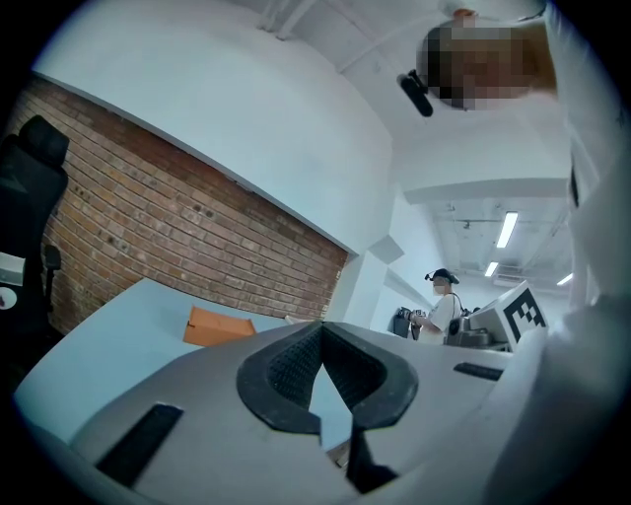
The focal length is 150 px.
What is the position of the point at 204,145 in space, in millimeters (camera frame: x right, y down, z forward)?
(-532, -502, 515)

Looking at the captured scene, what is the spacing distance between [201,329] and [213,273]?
42.6cm

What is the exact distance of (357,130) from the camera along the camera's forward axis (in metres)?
1.112

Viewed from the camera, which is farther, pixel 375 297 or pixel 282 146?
pixel 375 297

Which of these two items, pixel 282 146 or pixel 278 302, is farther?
pixel 278 302

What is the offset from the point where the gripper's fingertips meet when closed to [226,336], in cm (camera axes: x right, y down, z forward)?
(-30.4, 22.4, 29.3)

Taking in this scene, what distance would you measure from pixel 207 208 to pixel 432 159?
1.863m

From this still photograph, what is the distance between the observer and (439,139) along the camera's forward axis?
1.082 m

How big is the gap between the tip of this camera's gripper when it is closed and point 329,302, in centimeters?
117.7

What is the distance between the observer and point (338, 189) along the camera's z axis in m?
1.008

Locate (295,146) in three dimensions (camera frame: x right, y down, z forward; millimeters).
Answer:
(-133, -638, 790)

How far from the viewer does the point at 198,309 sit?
0.443 metres

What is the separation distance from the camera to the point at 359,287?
1.138 m

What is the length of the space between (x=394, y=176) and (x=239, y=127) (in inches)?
57.13

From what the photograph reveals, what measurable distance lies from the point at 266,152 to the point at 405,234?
4.161 ft

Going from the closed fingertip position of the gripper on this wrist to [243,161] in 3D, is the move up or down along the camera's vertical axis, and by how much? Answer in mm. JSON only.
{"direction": "up", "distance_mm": 506}

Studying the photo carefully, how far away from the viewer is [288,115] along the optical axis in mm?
740

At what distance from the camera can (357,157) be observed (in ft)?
3.657

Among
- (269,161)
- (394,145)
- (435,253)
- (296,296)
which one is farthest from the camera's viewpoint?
(435,253)

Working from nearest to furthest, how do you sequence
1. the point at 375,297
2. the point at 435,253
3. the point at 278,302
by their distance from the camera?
the point at 278,302
the point at 375,297
the point at 435,253

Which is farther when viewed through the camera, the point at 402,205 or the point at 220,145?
the point at 402,205

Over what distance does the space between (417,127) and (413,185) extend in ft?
3.280

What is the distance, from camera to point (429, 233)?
2386mm

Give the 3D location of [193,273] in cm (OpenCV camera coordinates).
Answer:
(-64.7, 11.6, 64.7)

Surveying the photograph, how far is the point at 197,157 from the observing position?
0.558 m

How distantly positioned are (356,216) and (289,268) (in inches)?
25.40

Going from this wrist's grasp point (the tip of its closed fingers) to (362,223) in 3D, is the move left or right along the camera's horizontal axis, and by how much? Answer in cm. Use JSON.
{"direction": "right", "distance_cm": 35.9}
